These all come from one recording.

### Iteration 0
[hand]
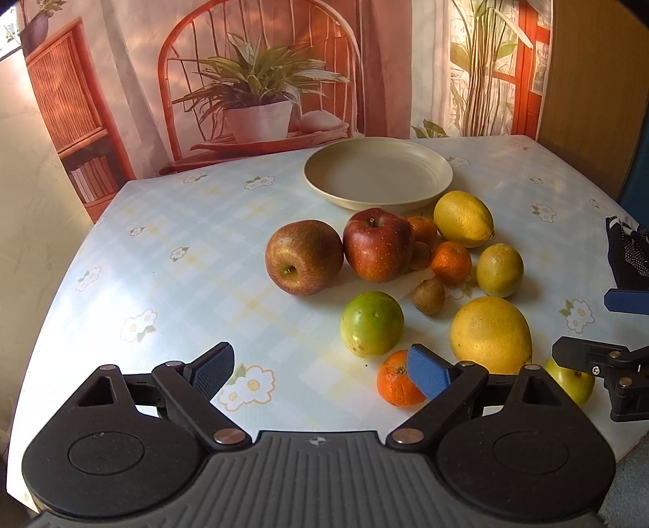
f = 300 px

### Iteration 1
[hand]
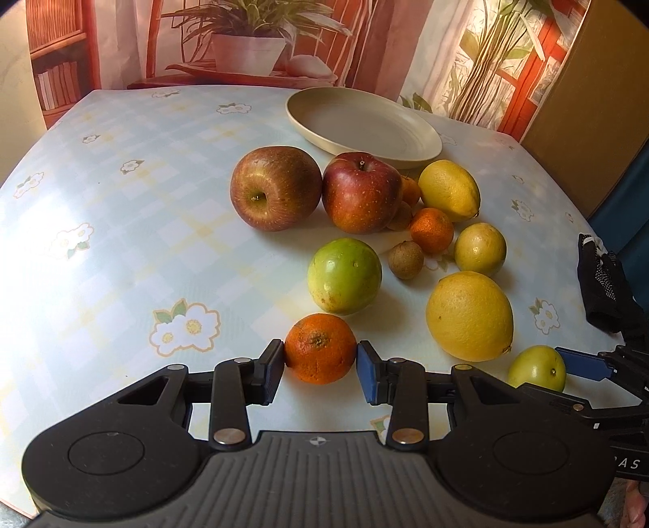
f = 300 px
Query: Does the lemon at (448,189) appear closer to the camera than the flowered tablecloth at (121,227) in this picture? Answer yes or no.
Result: No
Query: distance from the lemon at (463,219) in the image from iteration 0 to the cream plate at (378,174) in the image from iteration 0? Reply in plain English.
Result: The direct distance between the lemon at (463,219) in the image from iteration 0 and the cream plate at (378,174) in the image from iteration 0 works out to 7 inches.
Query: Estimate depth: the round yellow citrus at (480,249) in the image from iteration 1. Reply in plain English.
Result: The scene depth at the round yellow citrus at (480,249) in the image from iteration 1 is 8 inches.
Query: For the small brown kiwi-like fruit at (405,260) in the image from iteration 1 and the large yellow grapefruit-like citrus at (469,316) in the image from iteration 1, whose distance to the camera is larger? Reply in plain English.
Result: Of the small brown kiwi-like fruit at (405,260) in the image from iteration 1 and the large yellow grapefruit-like citrus at (469,316) in the image from iteration 1, the more distant from the viewpoint is the small brown kiwi-like fruit.
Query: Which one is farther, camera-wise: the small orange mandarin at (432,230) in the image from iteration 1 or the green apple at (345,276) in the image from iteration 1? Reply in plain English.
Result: When the small orange mandarin at (432,230) in the image from iteration 1 and the green apple at (345,276) in the image from iteration 1 are compared by camera distance, the farther is the small orange mandarin.
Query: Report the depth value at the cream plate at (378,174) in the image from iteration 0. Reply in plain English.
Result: The cream plate at (378,174) in the image from iteration 0 sits 15 inches from the camera.
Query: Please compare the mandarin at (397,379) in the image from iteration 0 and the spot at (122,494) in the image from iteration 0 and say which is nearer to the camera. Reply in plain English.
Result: When the mandarin at (397,379) in the image from iteration 0 and the spot at (122,494) in the image from iteration 0 are compared by distance to the camera, the closer is the spot at (122,494) in the image from iteration 0.
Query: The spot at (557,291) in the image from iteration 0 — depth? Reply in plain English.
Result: The z-distance from the camera to the spot at (557,291) in the image from iteration 0 is 9 inches.
